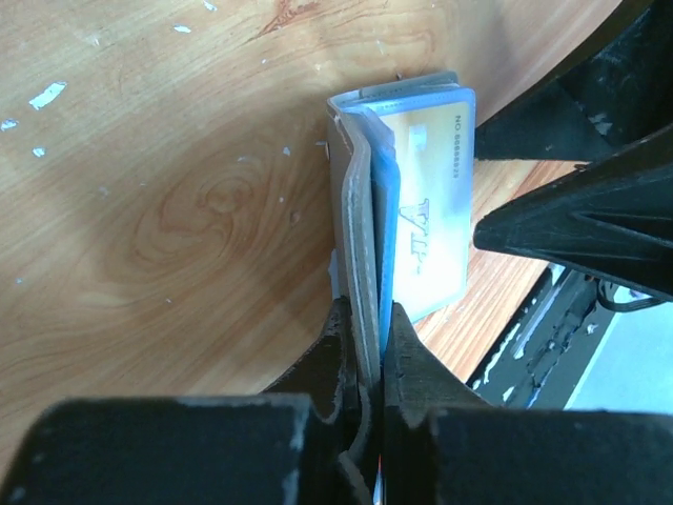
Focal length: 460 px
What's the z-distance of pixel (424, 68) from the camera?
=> In this image, the depth of pixel (424, 68) is roughly 187 millimeters.
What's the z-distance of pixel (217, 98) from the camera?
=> In this image, the depth of pixel (217, 98) is roughly 137 millimeters.
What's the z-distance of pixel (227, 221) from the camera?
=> In this image, the depth of pixel (227, 221) is roughly 146 millimeters.
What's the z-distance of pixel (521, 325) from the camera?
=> In this image, the depth of pixel (521, 325) is roughly 280 millimeters.
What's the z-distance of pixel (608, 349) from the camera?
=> In this image, the depth of pixel (608, 349) is roughly 385 millimeters.
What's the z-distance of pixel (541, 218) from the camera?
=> In this image, the depth of pixel (541, 218) is roughly 152 millimeters.
